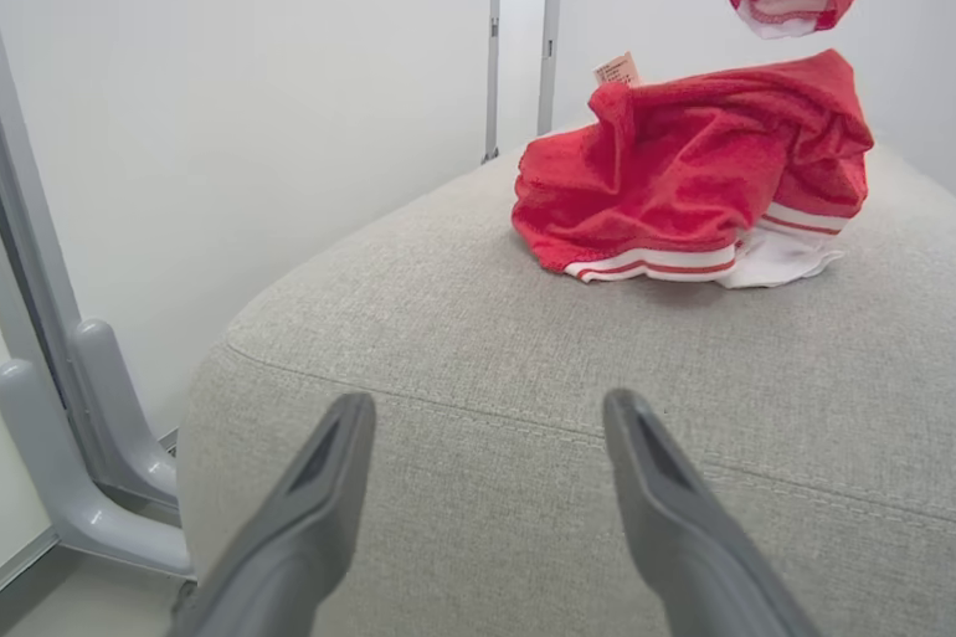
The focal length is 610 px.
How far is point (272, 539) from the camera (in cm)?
8.0
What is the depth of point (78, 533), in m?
0.552
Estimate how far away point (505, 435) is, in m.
0.273
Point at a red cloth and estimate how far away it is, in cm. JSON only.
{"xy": [718, 155], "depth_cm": 30.1}
